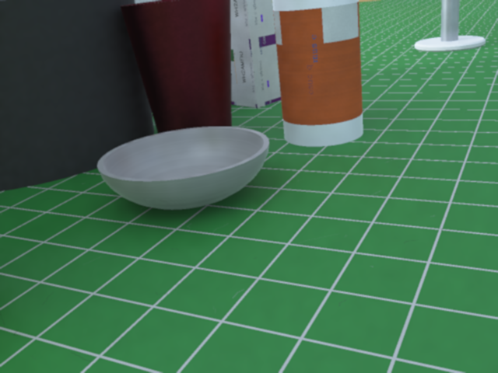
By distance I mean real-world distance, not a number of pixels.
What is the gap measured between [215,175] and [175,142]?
0.090 metres

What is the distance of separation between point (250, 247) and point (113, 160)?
114mm

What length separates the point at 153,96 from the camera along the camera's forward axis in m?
0.375

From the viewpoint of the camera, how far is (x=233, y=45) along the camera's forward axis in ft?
1.598

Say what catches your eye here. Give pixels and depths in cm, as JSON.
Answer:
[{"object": "cup", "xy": [184, 61], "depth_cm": 35.4}]

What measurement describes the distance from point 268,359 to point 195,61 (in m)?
0.238

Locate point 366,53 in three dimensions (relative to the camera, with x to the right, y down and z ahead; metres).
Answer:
(0.160, -0.183, 0.733)

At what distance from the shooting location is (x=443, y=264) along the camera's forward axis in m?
0.208

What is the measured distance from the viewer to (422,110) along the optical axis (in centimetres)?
42.2

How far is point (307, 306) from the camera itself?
191 millimetres

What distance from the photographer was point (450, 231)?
0.232m

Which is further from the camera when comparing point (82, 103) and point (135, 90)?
point (135, 90)

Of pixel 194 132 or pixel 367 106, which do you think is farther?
pixel 367 106

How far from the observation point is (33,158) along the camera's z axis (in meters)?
0.347

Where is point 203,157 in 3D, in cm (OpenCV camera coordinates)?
(-2.9, -1.8, 33.7)

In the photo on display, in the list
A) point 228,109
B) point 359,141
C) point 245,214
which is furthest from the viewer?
point 228,109

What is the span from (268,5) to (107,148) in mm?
204

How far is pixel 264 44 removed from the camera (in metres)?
0.482
